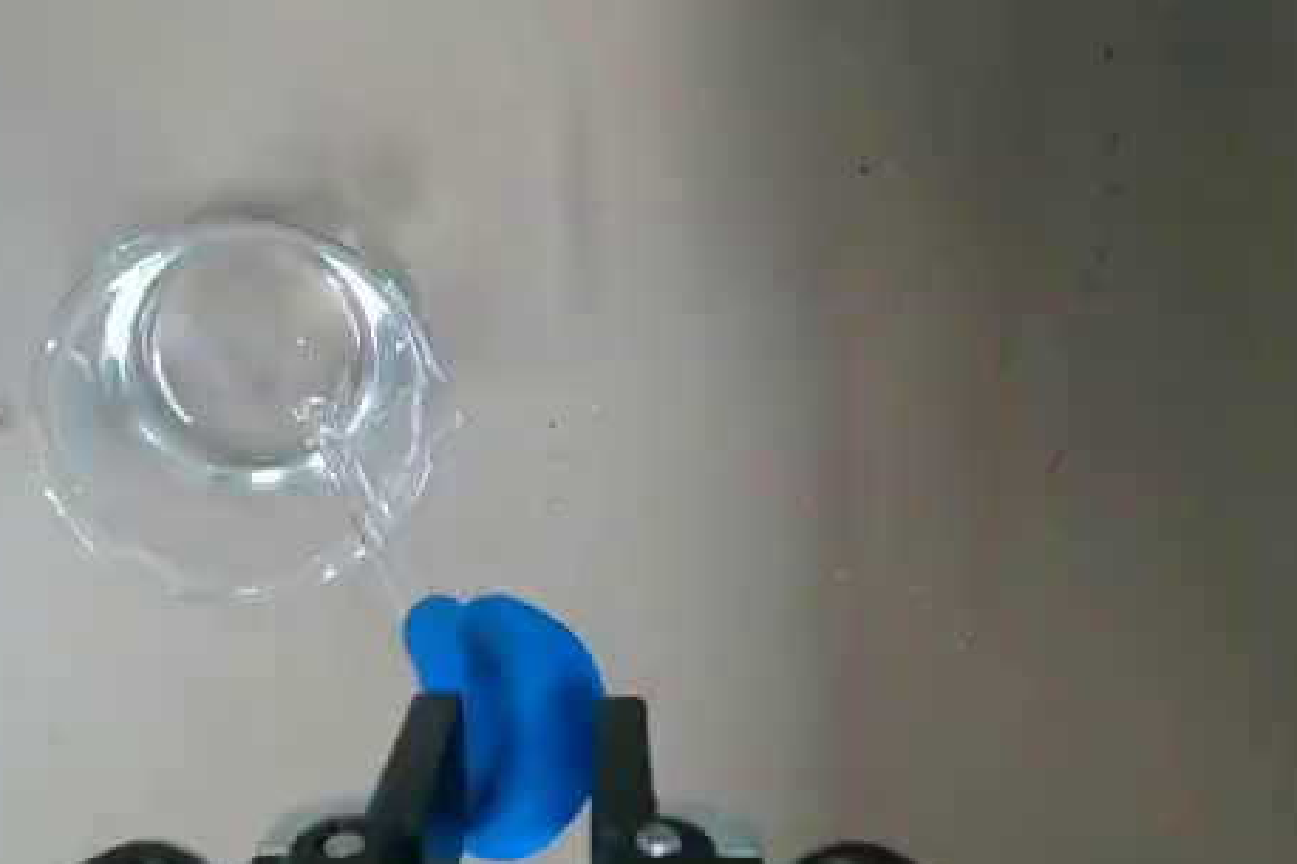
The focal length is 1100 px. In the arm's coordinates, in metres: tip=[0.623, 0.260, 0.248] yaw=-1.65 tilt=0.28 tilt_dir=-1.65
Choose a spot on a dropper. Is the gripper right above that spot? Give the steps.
Dropper: at (366, 502)
Spot straight below the gripper: (535, 748)
Error right in the image ~ -0.006 m
Error up in the image ~ -0.021 m, ignoring height (the point only appears above the landing spot because of the viewpoint)
Image right, in the arm's axes = (cos(yaw), sin(yaw)) = (cos(-1.65), sin(-1.65)) = (-0.079, -0.997)
Image up, in the arm's axes = (-sin(yaw), cos(yaw)) = (0.997, -0.079)
Move = error right * image right + error up * image up = -0.006 * (-0.079, -0.997) + (-0.021) * (0.997, -0.079) = (-0.020, 0.008) m
New position = tip + move = (0.623, 0.260) + (-0.020, 0.008) = (0.603, 0.268) m
Distance to move = sqrt((-0.020)**2 + 0.008**2) = 0.022 m
Lined up (within 0.02 m)? 0.022 >= 0.02, so no
